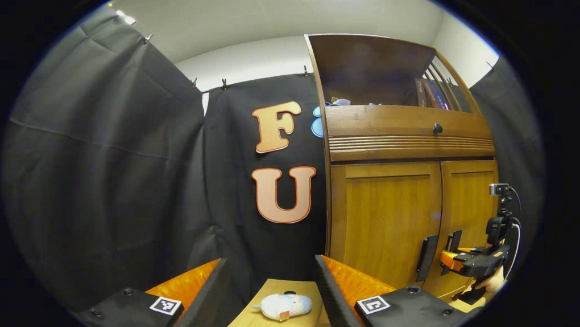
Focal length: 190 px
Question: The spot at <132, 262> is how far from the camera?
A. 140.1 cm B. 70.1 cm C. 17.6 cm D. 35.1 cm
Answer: D. 35.1 cm

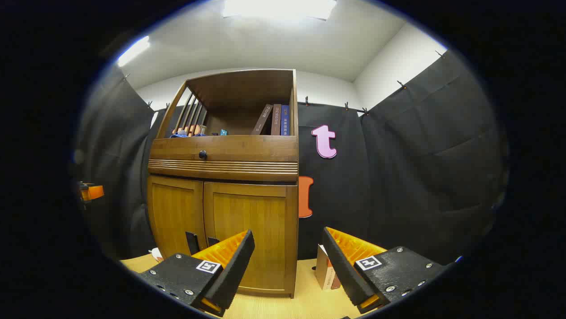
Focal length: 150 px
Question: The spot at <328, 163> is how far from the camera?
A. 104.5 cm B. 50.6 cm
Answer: A. 104.5 cm

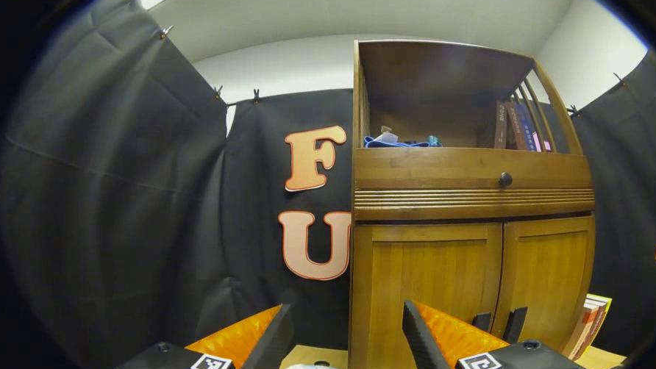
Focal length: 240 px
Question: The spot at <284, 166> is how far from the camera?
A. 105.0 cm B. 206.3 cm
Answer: A. 105.0 cm

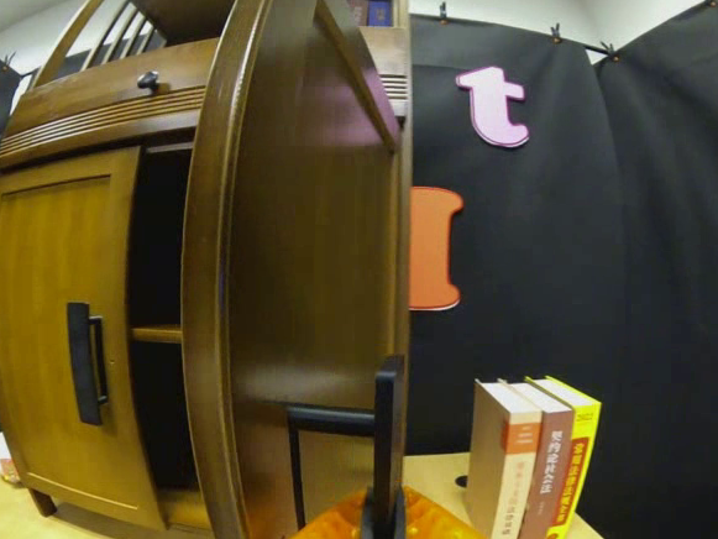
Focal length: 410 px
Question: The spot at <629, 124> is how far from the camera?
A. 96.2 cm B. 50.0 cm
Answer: A. 96.2 cm

